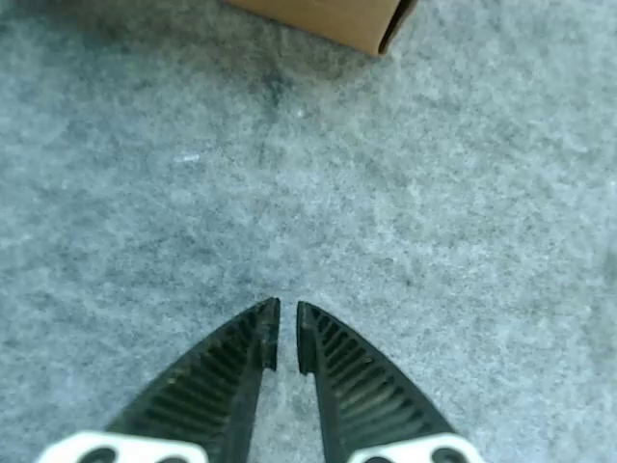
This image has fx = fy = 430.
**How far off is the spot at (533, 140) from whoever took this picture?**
~0.147m

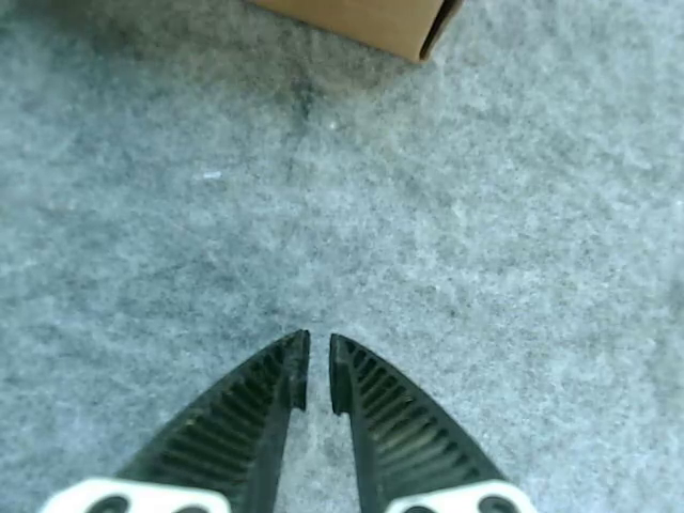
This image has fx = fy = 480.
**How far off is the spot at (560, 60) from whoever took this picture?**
~0.149m

